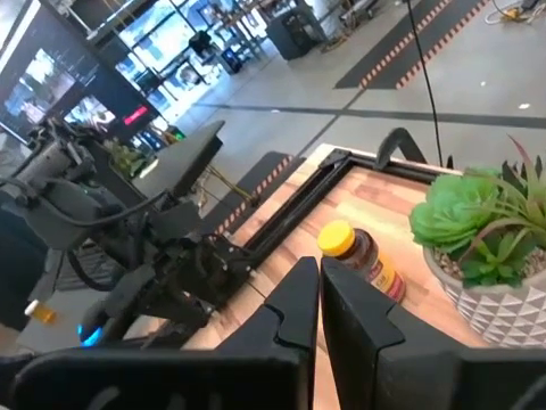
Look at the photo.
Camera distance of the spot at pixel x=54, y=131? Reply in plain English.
0.54 metres or so.
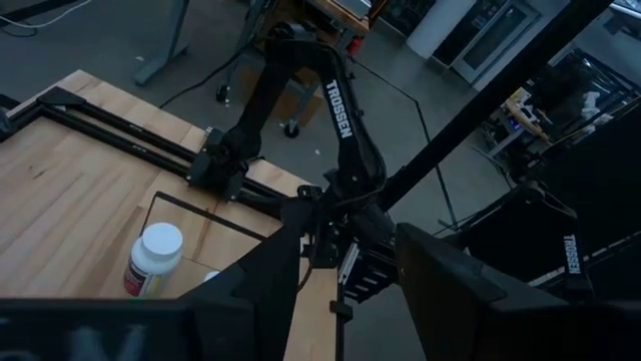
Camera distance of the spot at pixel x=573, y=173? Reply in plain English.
2.39 metres or so.
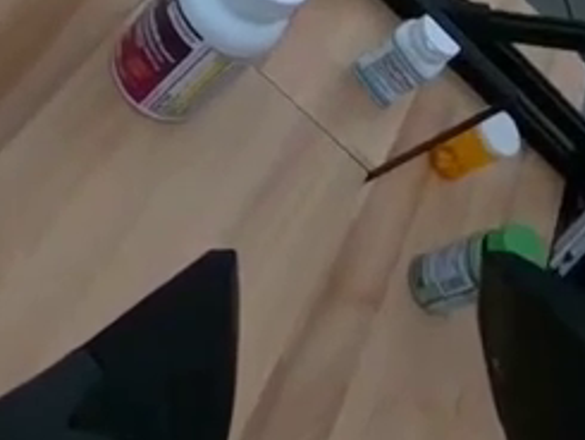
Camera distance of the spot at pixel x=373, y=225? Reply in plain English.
0.61 metres or so.
